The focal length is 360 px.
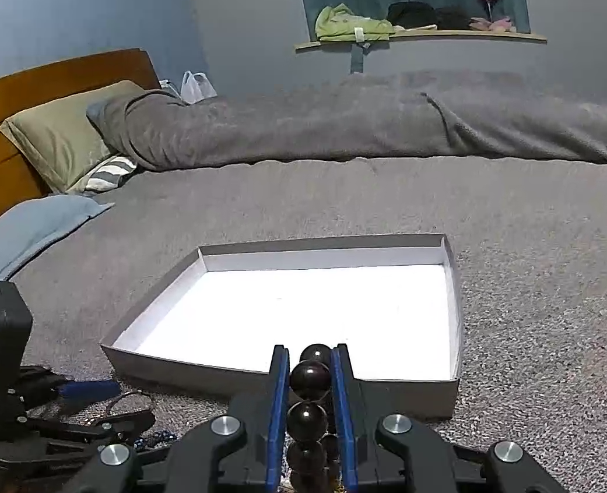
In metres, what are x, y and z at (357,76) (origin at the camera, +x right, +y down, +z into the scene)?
(0.198, -0.635, 1.218)

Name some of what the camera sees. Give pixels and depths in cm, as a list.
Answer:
- beads (308, 415): 11.0 cm

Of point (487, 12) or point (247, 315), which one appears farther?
point (487, 12)

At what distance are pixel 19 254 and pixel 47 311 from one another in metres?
0.320

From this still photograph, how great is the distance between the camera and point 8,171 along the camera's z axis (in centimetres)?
90.7

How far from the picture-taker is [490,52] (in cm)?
176.1

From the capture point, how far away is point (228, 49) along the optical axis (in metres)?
2.210

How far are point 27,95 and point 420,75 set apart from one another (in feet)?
4.843

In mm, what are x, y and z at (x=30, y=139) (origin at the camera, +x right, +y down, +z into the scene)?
(-948, -391, 942)

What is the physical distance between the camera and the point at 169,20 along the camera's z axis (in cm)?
184.1

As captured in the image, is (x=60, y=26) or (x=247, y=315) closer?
(x=247, y=315)

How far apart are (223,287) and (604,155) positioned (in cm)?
75.6

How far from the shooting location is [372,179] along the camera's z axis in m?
0.627

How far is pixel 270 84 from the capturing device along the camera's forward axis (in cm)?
227.0

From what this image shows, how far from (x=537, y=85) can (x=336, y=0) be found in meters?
1.808

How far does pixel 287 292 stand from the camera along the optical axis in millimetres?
365

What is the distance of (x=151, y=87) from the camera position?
63.92 inches

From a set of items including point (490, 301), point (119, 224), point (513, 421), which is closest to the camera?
point (513, 421)
